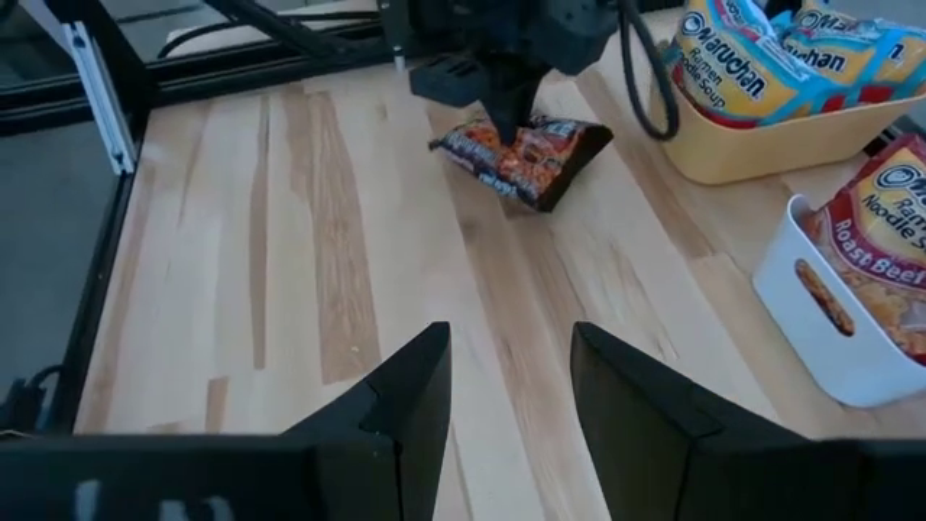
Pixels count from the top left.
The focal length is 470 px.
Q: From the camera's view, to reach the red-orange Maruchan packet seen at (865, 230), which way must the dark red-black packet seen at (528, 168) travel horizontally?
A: right
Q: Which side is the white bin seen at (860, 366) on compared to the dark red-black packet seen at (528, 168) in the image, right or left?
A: right
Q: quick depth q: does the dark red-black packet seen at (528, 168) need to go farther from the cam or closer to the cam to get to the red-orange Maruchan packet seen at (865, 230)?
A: closer
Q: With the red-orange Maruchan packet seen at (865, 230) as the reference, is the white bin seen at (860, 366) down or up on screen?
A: down
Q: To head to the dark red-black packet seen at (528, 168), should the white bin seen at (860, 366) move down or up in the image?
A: up
